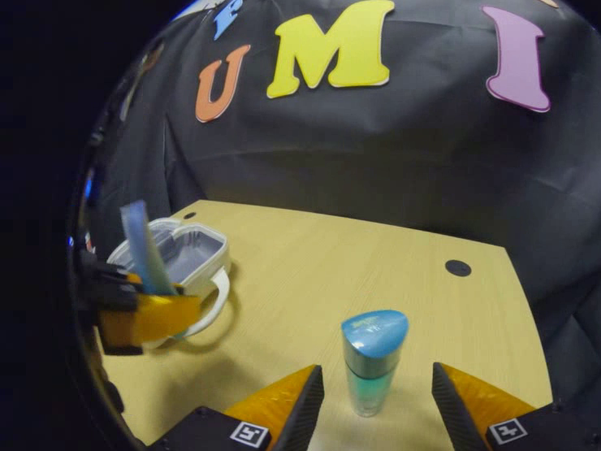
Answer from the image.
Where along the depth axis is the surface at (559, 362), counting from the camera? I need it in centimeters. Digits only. 49.6
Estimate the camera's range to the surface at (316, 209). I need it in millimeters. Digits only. 769
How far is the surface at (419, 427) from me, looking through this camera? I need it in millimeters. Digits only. 189
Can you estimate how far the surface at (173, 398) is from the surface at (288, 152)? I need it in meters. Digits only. 0.677
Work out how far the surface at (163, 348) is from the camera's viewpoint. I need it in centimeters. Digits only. 34.5
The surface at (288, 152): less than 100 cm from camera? Yes
